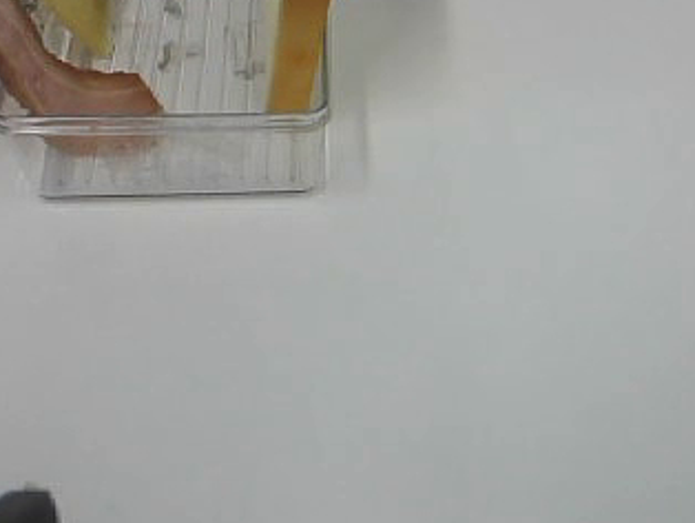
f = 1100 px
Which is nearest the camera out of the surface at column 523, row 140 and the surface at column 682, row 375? surface at column 682, row 375
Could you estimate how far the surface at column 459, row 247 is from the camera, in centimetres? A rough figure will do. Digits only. 46
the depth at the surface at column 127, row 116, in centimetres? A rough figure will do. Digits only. 45
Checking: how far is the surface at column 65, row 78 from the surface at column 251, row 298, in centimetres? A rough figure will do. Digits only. 12
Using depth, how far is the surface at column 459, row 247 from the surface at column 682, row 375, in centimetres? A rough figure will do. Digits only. 10
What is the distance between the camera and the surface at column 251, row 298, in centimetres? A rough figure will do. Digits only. 44
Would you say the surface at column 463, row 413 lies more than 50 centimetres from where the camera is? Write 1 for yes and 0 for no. 0
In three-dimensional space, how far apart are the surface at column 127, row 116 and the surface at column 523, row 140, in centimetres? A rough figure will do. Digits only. 17
